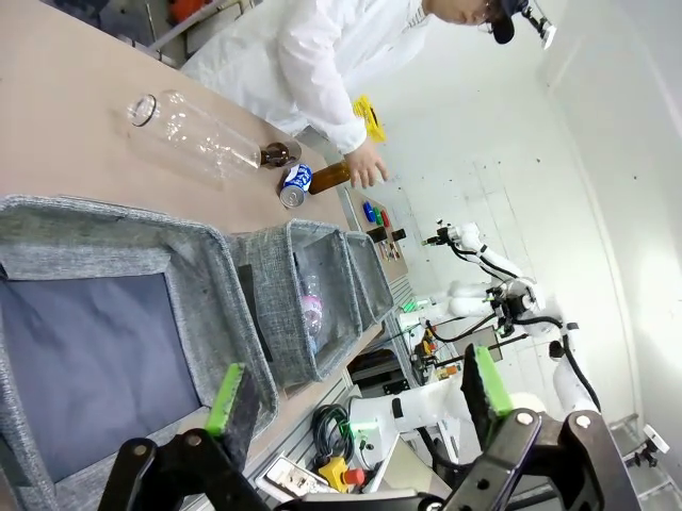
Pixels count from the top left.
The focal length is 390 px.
In this picture, how far from the camera is the surface at [515, 119], in m? A rough figure will do. Tell me briefly. Answer: 3.2 m or so.
What is the depth value of the blue can at pixel [296, 185], in m? A rough figure will do. Tell me briefly. Answer: 0.8 m from the camera.
Work out how far the surface at [196, 106] is from the camera's viewpoint. Use m. A rough figure will do. Tell me briefly. Answer: 0.6 m, roughly.
Give the depth of the surface at [482, 174] relative to the camera. Use m. A rough figure will do. Tell me briefly. Answer: The surface at [482, 174] sits about 3.4 m away.
distance the blue can at pixel [296, 185] and the surface at [531, 54]
Use m. A rough figure will do. Tell me briefly. Answer: It comes to 3.1 m.
Can you tell if the surface at [652, 450] is closer to the camera than the surface at [531, 54]? (yes/no) Answer: yes
what is distance of the surface at [151, 79] to the camera
Use m. A rough figure will do. Tell me briefly. Answer: Maybe 0.5 m.
Quick one: depth of the surface at [407, 383], in m? A rough figure will do. Tell me briefly. Answer: 2.0 m, roughly.
